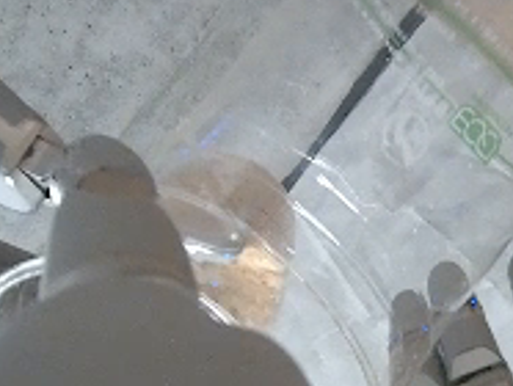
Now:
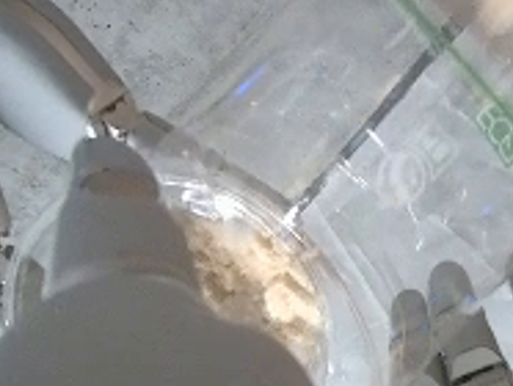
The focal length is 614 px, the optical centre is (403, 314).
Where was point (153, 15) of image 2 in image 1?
[111, 16]
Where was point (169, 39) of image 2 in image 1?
[129, 40]
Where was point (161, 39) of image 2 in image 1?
[121, 41]
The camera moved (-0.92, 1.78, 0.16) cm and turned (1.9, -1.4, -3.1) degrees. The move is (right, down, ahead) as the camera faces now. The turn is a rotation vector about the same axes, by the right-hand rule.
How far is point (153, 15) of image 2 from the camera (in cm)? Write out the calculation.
In image 1: (111, 16)
Lens distortion: small, but non-square pixels can throw off triangulation
Estimated depth ≈ 81.6 cm
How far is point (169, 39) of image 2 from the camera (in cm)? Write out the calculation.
In image 1: (129, 40)
Lens distortion: small, but non-square pixels can throw off triangulation
Estimated depth ≈ 84.6 cm
